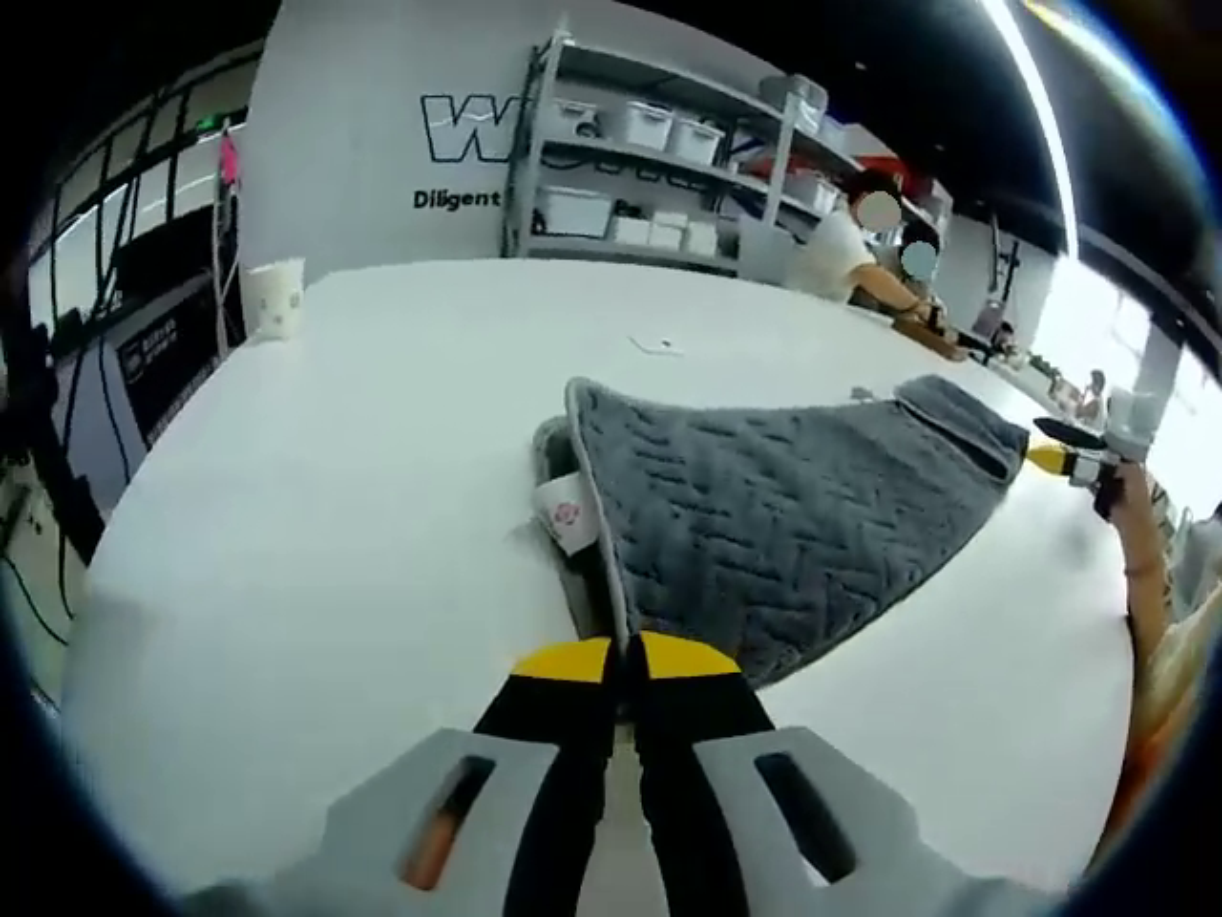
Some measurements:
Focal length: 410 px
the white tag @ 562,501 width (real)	2 centimetres.
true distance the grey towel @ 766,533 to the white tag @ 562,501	9 centimetres.
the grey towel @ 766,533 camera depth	17 centimetres.
